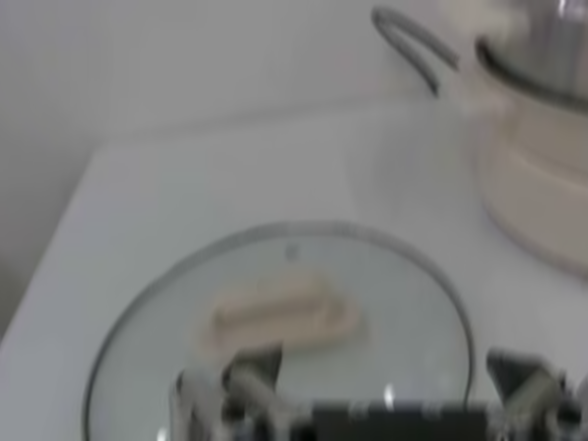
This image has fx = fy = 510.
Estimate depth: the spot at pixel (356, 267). Approx. 435 millimeters
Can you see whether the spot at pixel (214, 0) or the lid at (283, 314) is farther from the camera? The spot at pixel (214, 0)
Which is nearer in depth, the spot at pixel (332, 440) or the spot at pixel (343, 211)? The spot at pixel (332, 440)
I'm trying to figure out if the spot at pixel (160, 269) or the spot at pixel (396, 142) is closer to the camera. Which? The spot at pixel (160, 269)
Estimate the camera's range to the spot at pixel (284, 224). Approx. 505 millimeters
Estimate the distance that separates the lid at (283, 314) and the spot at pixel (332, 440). Approx. 210 millimeters
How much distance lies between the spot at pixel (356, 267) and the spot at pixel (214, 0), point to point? Approx. 361 millimeters
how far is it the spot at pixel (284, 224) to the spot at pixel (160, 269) Approx. 121 millimeters
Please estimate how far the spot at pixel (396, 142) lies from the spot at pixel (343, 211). Approx. 146 millimeters
